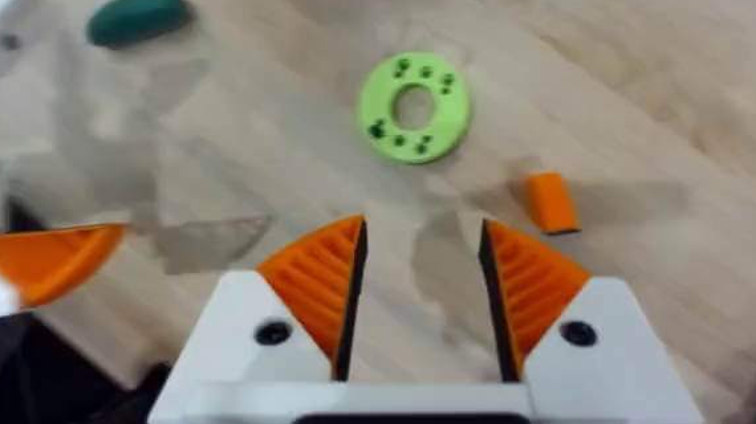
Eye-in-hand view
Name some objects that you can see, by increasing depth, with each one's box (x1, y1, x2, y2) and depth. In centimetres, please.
- orange block: [256, 215, 367, 380]; 11.1 cm
- orange block: [479, 220, 592, 380]; 11.2 cm
- orange block: [527, 172, 580, 235]; 32.6 cm
- lime green ring: [358, 52, 471, 164]; 39.1 cm

